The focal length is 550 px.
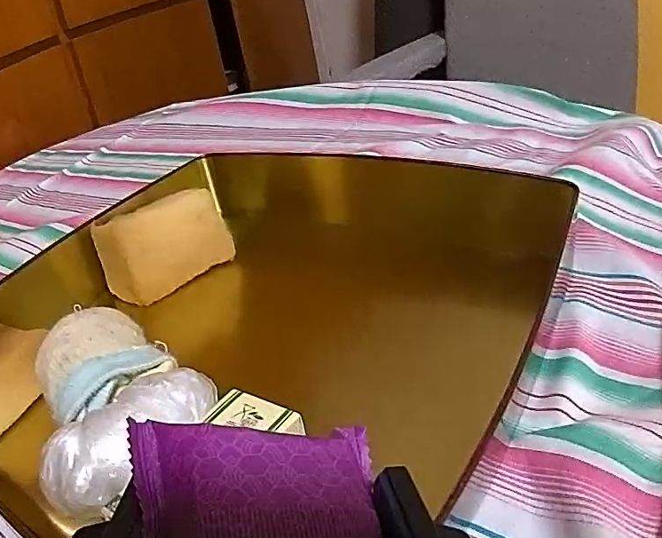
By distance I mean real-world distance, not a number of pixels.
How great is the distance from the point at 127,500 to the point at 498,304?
8.96 inches

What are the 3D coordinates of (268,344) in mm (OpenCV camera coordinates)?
(-32, 39, 276)

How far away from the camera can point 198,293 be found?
0.328 m

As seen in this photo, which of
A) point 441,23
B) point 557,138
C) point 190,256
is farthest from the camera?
point 441,23

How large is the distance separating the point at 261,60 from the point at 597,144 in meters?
1.050

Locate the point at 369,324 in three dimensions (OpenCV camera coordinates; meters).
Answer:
(0.020, 0.028, 0.279)

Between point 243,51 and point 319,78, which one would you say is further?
point 319,78

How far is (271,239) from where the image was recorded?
14.66 inches

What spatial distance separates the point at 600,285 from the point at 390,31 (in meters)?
1.016

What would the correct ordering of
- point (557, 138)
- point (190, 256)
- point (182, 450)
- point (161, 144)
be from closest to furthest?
1. point (182, 450)
2. point (190, 256)
3. point (557, 138)
4. point (161, 144)

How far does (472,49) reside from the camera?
973 mm

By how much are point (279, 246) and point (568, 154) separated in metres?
0.241

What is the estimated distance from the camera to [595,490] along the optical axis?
16.1 centimetres

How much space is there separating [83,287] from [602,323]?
0.306 m

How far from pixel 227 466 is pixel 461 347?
0.178 meters

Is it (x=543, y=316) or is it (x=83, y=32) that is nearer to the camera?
(x=543, y=316)

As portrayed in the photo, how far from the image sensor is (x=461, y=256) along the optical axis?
1.052ft

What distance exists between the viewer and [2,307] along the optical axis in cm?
27.8

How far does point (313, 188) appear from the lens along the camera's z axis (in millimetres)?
371

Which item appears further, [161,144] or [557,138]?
[161,144]

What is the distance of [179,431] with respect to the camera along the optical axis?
0.335 ft

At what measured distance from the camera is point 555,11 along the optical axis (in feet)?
2.794

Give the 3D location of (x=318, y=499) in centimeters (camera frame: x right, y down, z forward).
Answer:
(-0.2, 4.3, 9.5)
